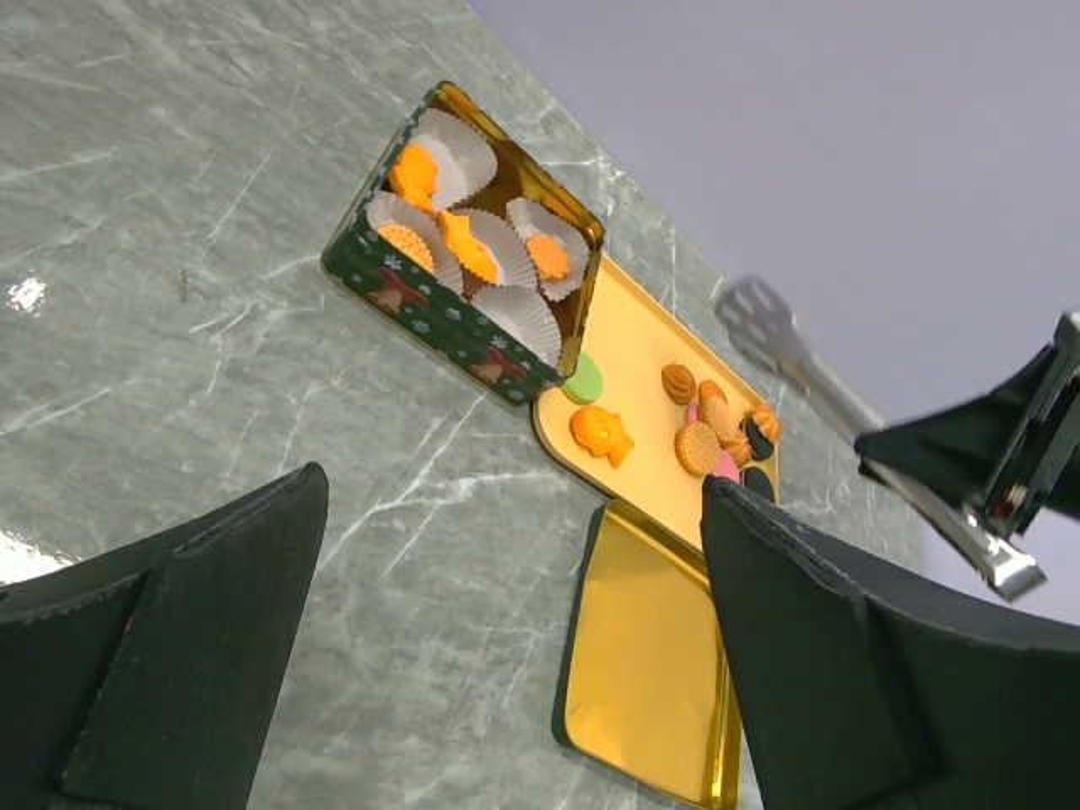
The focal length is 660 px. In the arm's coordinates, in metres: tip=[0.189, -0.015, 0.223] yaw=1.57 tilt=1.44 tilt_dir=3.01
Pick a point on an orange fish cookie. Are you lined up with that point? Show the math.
Orange fish cookie: pixel (598, 429)
Where the gripper would land, going straight down: (190, 619)
Gap right in the picture ≈ 0.243 m
Gap up in the picture ≈ 0.170 m
Picture right, in the arm's axes = (cos(yaw), sin(yaw)) = (cos(1.57), sin(1.57)) = (0.001, 1.000)
Picture up, in the arm's axes = (-sin(yaw), cos(yaw)) = (-1.000, 0.001)
Move = gap right · picture right + gap up · picture up = 0.243 · (0.001, 1.000) + 0.170 · (-1.000, 0.001) = (-0.170, 0.243) m
New position = tip + move = (0.189, -0.015) + (-0.170, 0.243) = (0.019, 0.228) m
Length of the move = √((-0.170)² + 0.243²) = 0.297 m
Lined up (within 0.02 m)? 0.297 ≥ 0.02, so no
